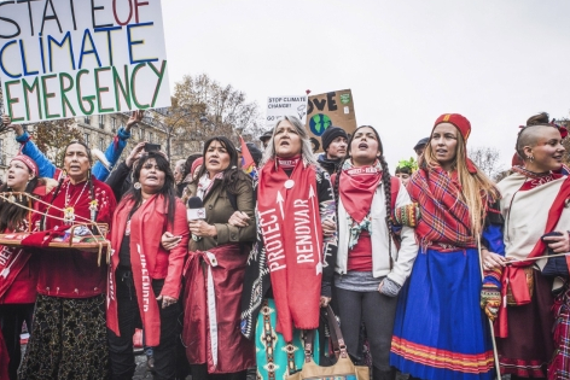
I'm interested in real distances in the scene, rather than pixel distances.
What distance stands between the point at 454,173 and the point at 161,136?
53188 mm

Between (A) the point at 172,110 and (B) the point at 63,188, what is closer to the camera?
(B) the point at 63,188

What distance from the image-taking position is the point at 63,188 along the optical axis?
12.1ft

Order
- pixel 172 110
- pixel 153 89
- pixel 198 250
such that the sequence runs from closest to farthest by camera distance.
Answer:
pixel 198 250 < pixel 153 89 < pixel 172 110

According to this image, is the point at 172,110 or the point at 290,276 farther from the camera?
the point at 172,110

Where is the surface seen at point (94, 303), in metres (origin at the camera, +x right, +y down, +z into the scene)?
(-1.54, 0.92, 3.56)

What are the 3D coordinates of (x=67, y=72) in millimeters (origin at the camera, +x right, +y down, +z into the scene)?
(-2104, -1129, 4265)

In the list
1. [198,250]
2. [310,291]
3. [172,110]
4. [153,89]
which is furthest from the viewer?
[172,110]

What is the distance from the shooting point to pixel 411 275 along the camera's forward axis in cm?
289

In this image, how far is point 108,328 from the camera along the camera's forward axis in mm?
3494

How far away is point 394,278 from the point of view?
281cm

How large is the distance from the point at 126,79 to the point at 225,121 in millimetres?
31424

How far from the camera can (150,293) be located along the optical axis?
3210 mm

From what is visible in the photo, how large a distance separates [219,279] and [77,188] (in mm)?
1492

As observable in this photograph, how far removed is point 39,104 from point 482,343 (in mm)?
4231

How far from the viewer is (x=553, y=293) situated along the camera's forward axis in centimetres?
273

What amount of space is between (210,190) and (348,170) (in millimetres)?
1036

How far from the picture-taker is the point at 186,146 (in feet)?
145

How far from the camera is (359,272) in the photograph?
2937 millimetres

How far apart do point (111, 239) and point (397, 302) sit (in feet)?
7.24

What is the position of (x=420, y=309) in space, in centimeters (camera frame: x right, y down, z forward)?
(84, 74, 275)

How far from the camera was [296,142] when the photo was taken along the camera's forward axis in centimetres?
315

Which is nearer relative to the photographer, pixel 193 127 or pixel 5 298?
pixel 5 298
